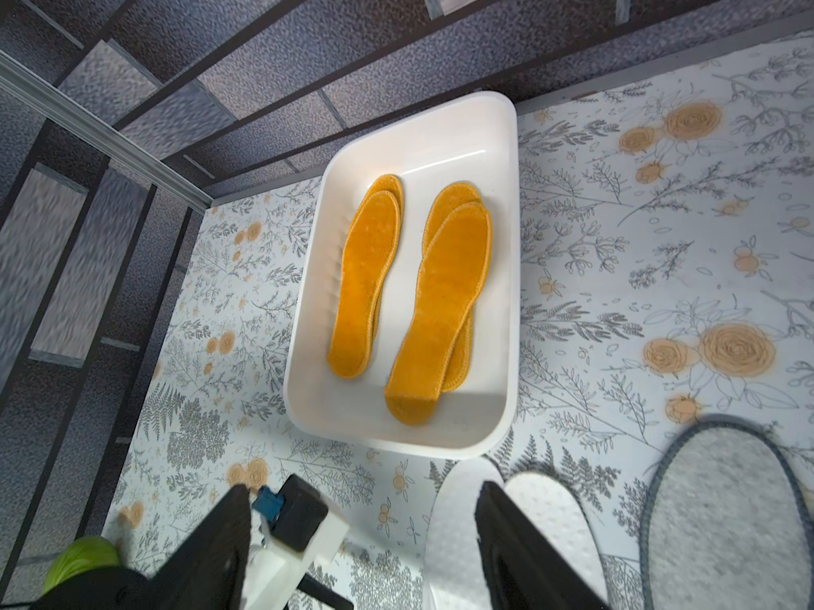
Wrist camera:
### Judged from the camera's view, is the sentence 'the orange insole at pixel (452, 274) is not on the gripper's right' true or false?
false

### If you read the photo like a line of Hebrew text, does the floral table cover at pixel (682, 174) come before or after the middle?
before

